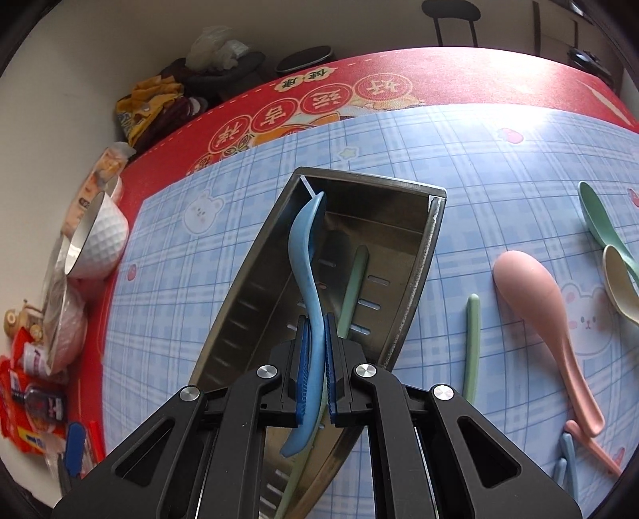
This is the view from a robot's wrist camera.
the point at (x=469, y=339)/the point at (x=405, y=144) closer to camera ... The point at (x=469, y=339)
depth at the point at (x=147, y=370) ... 188 mm
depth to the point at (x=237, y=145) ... 275 mm
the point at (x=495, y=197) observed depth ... 138 mm
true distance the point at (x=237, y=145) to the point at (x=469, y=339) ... 312 mm
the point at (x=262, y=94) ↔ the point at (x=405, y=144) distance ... 280 mm
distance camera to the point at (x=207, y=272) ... 204 mm
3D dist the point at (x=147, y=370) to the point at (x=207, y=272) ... 123 mm
